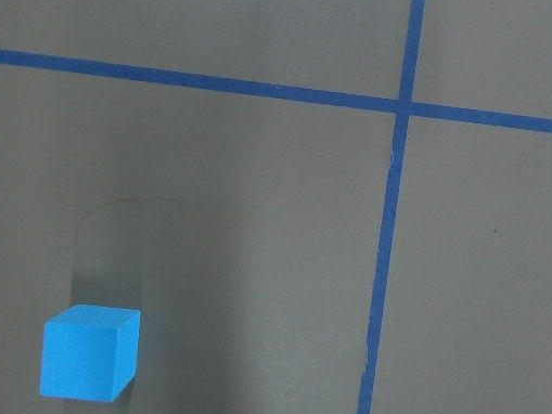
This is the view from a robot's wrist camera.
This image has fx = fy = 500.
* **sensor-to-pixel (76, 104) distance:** 37.8 cm
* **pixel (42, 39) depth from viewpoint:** 37.7 cm
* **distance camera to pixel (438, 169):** 37.2 cm
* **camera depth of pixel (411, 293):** 37.7 cm
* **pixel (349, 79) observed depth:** 37.1 cm
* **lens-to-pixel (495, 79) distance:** 36.7 cm
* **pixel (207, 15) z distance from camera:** 37.2 cm
